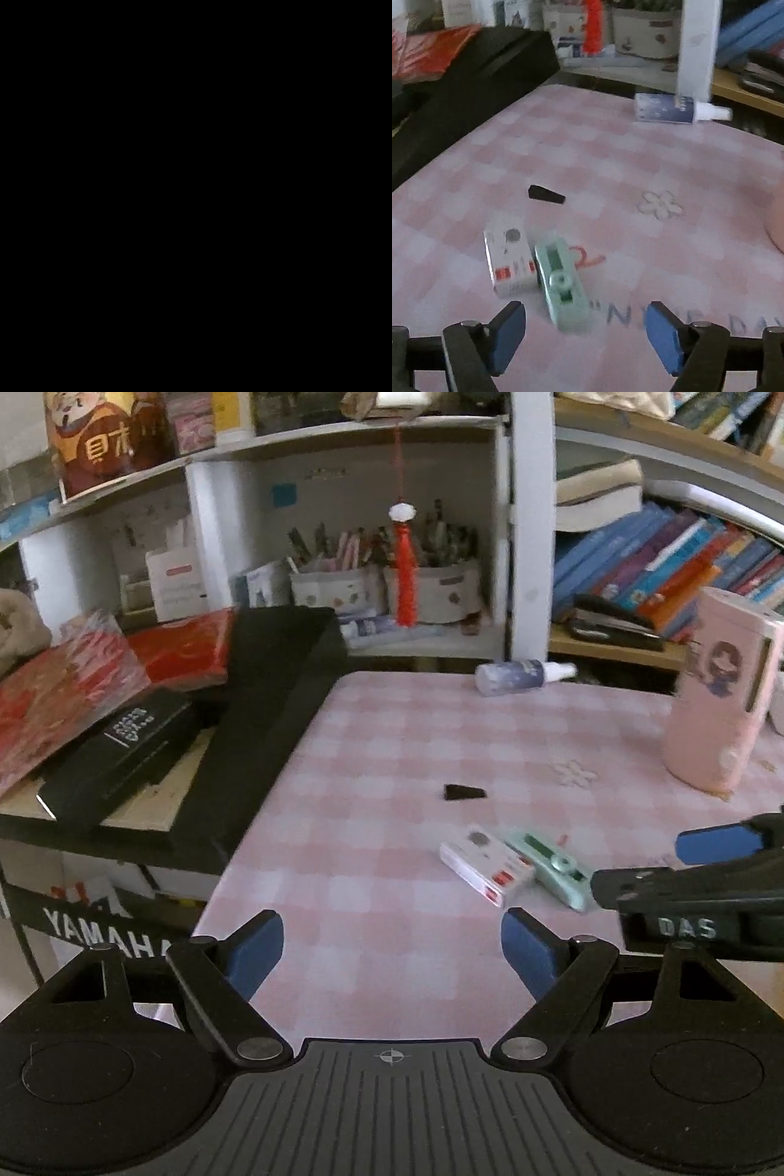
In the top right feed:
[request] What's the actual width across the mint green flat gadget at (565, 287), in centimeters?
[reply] approx. 2.4 cm
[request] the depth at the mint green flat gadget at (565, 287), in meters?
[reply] approx. 0.214 m
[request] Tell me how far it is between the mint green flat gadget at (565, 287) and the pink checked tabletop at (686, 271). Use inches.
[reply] approx. 3.6 in
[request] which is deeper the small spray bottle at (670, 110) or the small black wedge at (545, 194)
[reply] the small spray bottle
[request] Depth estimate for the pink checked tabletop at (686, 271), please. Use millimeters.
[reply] approx. 241 mm
